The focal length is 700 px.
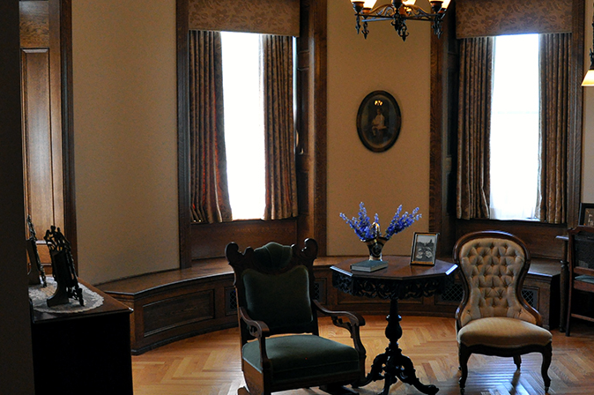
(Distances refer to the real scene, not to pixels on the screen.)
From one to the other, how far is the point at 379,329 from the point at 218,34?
3.18 m

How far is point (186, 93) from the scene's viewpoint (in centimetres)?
656

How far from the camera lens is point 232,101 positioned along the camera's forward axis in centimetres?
698

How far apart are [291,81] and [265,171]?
3.11 feet

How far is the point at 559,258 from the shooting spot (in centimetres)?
666

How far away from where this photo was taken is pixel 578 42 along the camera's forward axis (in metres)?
6.30

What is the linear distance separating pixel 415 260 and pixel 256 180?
251 cm

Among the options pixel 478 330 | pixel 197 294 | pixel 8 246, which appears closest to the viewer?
pixel 8 246

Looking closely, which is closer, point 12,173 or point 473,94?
point 12,173

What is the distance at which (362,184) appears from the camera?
7.08m

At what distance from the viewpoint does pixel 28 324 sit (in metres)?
2.96

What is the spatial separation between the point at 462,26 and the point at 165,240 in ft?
11.6

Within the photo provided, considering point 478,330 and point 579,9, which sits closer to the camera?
point 478,330

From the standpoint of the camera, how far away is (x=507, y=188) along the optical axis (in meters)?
6.94

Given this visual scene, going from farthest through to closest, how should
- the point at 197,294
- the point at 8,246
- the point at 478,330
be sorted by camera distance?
1. the point at 197,294
2. the point at 478,330
3. the point at 8,246

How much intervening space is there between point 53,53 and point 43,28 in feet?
0.72

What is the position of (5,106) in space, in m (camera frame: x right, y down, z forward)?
(-1.14, -0.36, 2.88)

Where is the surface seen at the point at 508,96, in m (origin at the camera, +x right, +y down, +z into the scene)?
(2.11, -1.01, 6.89)

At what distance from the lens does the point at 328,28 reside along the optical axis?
6.96 meters

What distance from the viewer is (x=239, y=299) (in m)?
4.61

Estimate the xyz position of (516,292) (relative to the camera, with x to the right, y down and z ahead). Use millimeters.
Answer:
(1598, 692, 4999)

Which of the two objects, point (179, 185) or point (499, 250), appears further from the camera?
point (179, 185)

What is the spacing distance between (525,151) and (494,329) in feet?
8.92
